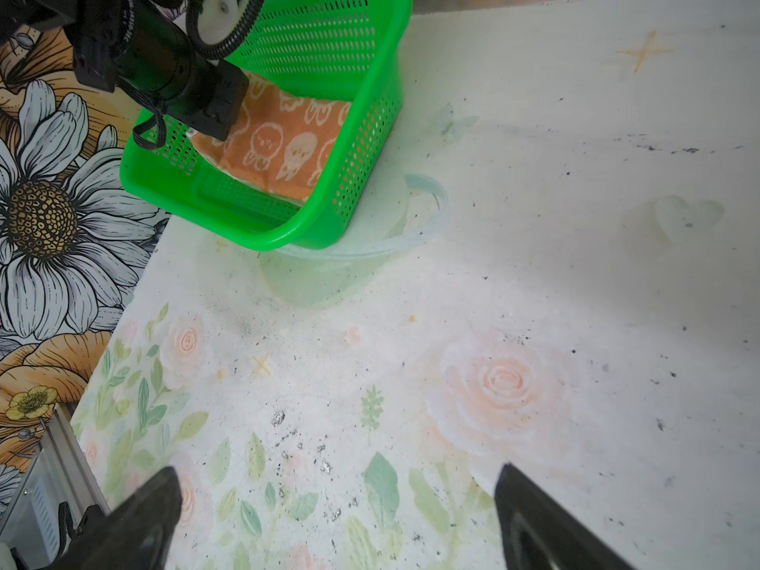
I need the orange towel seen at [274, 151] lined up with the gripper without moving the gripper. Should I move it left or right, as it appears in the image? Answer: Right.
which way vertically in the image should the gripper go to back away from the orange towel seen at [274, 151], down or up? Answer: Down.
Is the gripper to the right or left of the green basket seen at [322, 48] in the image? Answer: Right.
